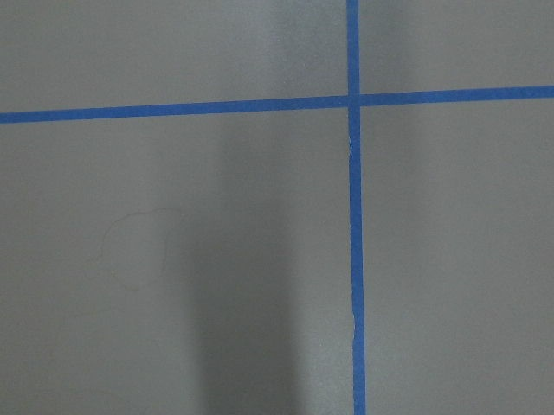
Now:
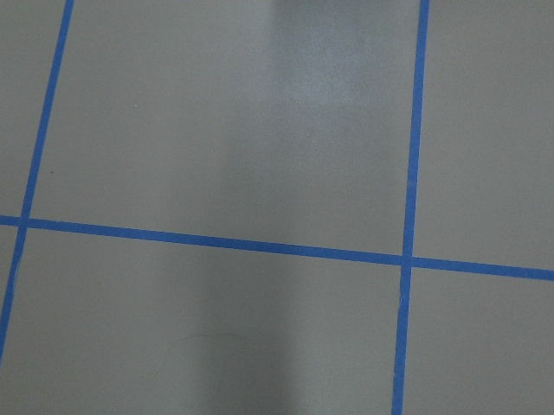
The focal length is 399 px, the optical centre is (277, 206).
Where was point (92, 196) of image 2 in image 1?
[2, 82]
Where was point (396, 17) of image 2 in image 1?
out of view
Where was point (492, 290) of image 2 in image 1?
[454, 120]
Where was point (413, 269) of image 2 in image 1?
[361, 109]
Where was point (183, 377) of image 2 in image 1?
[127, 259]
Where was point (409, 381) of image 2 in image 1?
[368, 231]
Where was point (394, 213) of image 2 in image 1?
[334, 48]
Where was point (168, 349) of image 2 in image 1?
[106, 232]
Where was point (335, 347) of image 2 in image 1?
[283, 206]
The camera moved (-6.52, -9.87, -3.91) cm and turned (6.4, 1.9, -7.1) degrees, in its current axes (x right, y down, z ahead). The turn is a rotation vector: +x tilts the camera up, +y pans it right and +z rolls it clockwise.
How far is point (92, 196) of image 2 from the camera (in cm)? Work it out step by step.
Same point in image 1: (2, 82)
Lens distortion: small
With the camera's turn undone = (2, 82) rotated by (-6.4, -1.9, 7.1) degrees = (6, 94)
Parallax in y = 94 - 196 = -102 px
Pixels from centre = 94 - 206 = -112 px
Depth = (focal length · move down - pixels from centre · move ahead) / parallax = (399 · (-9.87) - (-112) · (-3.91)) / (-102) = (-3938.13 - 437.92) / (-102) = -4376.05 / (-102) = 42.9 cm
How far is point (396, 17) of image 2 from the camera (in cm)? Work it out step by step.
Same point in image 1: out of view, so can't triangulate
Depth by eye ≈ 43.0 cm
